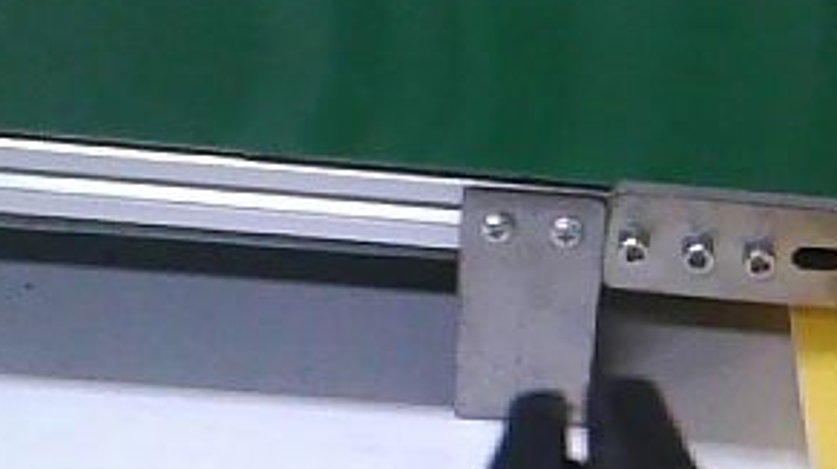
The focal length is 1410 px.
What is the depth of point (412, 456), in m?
0.340
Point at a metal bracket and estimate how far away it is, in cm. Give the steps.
Location: (533, 246)
Endpoints: (461, 301), (596, 306)
Apparent size = √((596 - 461)² + (306 - 301)²) = 135 px
Physical size ≈ 3.2 cm
Depth = focal length × physical size / apparent size = 1410 × 3.2 / 135 = 33.4 cm
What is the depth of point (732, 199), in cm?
31.7
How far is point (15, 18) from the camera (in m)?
0.365
